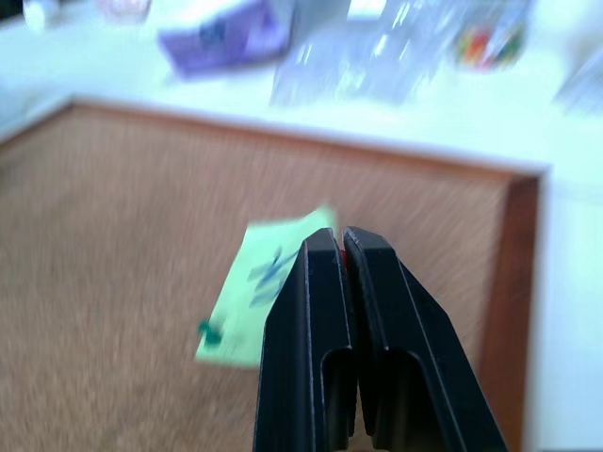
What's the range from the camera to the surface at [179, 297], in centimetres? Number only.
17.1
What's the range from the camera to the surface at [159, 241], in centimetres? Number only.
20.0
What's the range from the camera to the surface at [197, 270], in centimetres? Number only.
18.2
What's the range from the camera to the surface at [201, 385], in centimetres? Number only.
13.9
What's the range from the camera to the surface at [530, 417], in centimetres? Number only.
11.8
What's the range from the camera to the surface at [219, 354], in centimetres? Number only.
14.7
